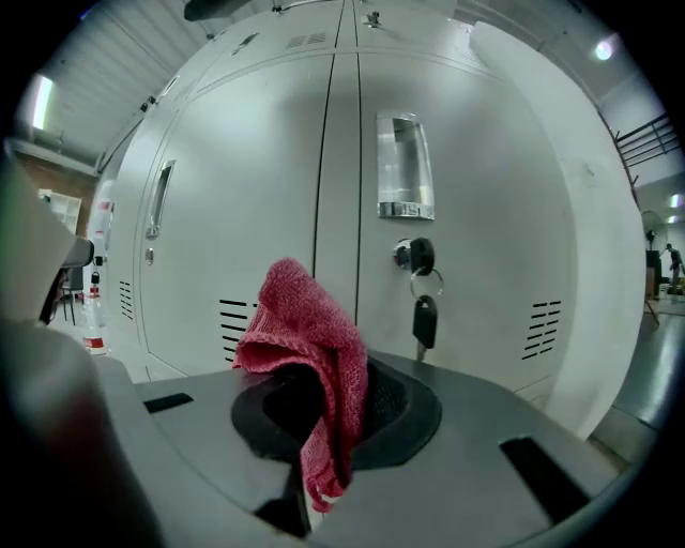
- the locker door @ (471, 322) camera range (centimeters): 10.4
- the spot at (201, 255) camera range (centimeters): 12.0
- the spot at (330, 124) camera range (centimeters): 11.1
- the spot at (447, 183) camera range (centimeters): 10.4
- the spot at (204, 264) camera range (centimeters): 12.0
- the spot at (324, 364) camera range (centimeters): 6.6
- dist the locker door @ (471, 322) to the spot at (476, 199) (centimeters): 9.9
